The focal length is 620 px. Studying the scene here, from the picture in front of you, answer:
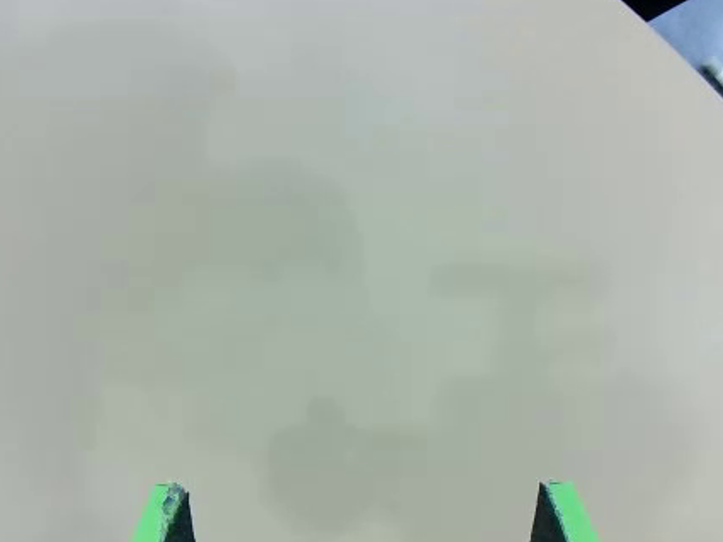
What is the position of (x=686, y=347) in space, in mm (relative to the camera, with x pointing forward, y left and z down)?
(301, -177, 38)

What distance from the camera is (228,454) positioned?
246 mm

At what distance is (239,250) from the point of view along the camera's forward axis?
10.41 inches

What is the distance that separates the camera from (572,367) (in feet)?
0.934

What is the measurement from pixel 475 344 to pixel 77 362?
0.580 ft

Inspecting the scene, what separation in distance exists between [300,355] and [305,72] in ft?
0.446

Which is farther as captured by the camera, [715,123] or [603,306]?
[715,123]

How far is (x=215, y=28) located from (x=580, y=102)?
19.7 centimetres

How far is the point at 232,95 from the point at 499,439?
7.95 inches

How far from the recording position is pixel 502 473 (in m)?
0.268

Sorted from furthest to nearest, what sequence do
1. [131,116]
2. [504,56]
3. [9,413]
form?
1. [504,56]
2. [131,116]
3. [9,413]

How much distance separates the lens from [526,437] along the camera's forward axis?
0.273m

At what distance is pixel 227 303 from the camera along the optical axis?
0.259 metres

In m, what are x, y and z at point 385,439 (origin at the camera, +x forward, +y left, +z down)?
(0.260, -0.011, 0.073)

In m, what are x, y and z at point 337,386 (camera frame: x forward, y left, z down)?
(0.261, 0.010, 0.049)

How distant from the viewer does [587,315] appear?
29.2cm

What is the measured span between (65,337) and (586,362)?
24.2 centimetres

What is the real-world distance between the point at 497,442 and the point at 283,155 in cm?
16.4

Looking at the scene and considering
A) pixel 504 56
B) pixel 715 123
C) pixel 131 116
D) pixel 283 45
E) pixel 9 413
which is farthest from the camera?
pixel 715 123

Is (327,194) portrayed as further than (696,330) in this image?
No

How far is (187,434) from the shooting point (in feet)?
0.801

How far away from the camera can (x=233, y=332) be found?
25.7 cm

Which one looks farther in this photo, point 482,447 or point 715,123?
point 715,123
